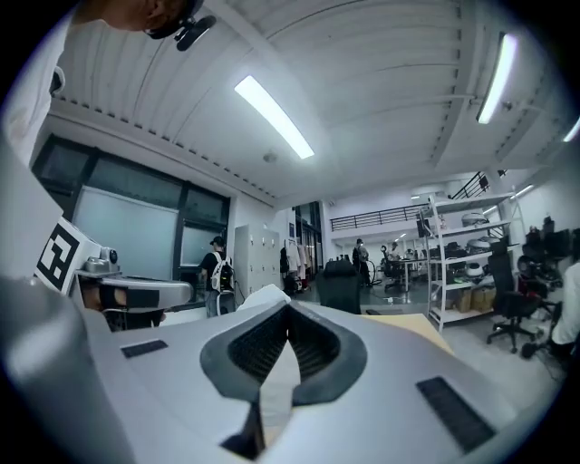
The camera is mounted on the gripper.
What depth would a depth sensor at the camera report for the spot at pixel (x=384, y=228)? Report lengths in m.
=> 3.97 m.
What is the depth value of the spot at pixel (x=251, y=190)? Report lengths in m.
=> 2.87 m.
Say how much deeper the spot at pixel (x=347, y=252) sits than the spot at pixel (x=227, y=201). Report lengths in m.
=> 2.04 m.
Estimate the distance that separates the spot at pixel (x=384, y=228) and the spot at pixel (x=333, y=214). Report lengths in m.
=> 1.82 m.
The spot at pixel (x=372, y=144) and the spot at pixel (x=333, y=214): which is further from the camera?
=> The spot at pixel (x=333, y=214).
